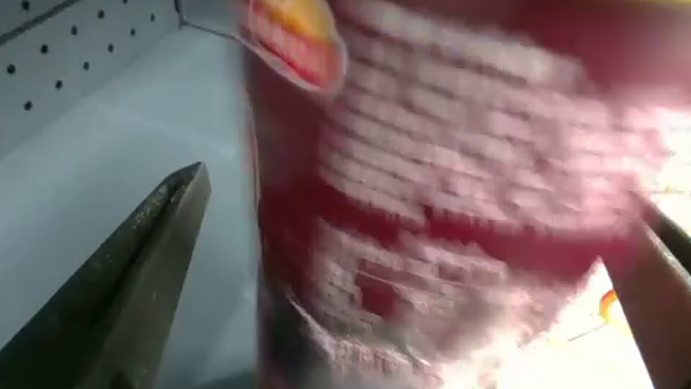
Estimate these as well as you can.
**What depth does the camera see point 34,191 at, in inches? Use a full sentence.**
Looking through the camera, point 34,191 is about 9.1 in away.

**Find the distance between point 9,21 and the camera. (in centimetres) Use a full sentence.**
The camera is separated from point 9,21 by 25.5 cm.

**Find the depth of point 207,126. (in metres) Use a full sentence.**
Point 207,126 lies at roughly 0.280 m from the camera.

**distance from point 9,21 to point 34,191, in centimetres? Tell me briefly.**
Straight-line distance, point 9,21 to point 34,191: 9.6 cm.

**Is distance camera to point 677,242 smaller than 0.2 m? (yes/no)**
Yes.

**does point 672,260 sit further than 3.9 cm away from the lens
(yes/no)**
Yes.

